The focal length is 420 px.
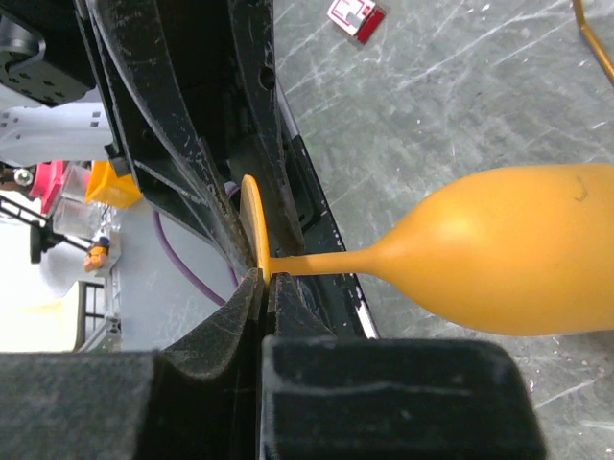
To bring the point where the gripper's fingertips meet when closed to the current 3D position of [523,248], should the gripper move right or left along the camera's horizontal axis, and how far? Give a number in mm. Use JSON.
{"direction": "right", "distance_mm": 91}

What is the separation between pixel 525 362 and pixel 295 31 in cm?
45.8

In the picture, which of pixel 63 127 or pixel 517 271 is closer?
pixel 517 271

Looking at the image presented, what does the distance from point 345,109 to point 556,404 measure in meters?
0.31

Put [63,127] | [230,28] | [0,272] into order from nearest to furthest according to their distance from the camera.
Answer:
[230,28], [63,127], [0,272]

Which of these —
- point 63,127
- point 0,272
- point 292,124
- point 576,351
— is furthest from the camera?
point 0,272

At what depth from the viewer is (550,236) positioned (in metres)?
0.15

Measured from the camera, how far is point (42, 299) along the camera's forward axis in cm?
239.5

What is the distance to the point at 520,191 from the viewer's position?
15.8 centimetres

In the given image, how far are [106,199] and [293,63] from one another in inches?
18.89

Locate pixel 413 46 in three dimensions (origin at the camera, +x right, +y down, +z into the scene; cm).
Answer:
(9.8, -16.9, 38.5)

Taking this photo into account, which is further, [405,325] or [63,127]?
[63,127]

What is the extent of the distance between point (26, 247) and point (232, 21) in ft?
9.75

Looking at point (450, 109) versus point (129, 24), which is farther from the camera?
point (450, 109)

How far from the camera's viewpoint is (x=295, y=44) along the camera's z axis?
52.6cm

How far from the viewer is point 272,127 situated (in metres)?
0.18

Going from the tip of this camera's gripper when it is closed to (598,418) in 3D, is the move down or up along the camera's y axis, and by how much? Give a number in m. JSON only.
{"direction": "down", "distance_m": 0.085}

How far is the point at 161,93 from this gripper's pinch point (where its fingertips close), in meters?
0.08

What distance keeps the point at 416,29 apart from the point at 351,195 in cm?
16.4

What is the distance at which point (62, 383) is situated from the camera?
3.1 centimetres

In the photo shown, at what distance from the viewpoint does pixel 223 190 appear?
0.17 meters

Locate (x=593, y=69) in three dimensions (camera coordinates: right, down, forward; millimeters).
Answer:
(184, -103, 273)

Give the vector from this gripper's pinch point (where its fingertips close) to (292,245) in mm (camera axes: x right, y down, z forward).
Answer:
(6, -11, 38)

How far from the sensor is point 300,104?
0.49m

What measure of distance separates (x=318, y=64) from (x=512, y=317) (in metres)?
0.40

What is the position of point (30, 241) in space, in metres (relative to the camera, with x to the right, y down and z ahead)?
(-1.739, 0.069, 2.516)

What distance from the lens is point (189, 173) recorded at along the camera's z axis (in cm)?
16.2
